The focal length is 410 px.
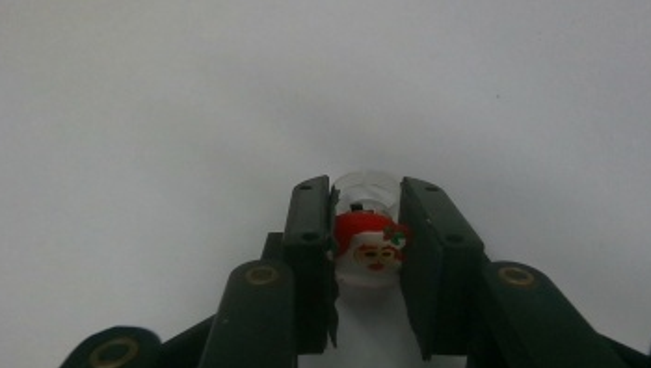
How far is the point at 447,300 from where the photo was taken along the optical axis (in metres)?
0.07

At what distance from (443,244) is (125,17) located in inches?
5.85

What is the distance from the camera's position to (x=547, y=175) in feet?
0.42

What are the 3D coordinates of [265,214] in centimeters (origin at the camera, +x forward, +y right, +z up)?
(12.3, -1.8, -0.9)

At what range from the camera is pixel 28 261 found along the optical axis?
0.12 m

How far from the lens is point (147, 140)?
0.13m

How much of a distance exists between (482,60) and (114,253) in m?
0.14

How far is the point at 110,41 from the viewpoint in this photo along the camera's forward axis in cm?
15.1

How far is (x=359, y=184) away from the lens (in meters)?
0.10

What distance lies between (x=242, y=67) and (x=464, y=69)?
79 mm

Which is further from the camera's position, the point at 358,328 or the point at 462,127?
the point at 462,127

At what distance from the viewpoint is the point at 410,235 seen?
8.7 cm

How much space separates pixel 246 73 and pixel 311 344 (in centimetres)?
9.9

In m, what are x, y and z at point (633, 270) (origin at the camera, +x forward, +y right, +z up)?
(0.115, 0.089, -0.025)

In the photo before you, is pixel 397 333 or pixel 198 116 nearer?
pixel 397 333

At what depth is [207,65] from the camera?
0.477 ft

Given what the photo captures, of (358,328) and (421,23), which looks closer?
(358,328)

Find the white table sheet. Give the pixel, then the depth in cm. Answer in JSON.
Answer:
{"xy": [119, 108], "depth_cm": 13.9}
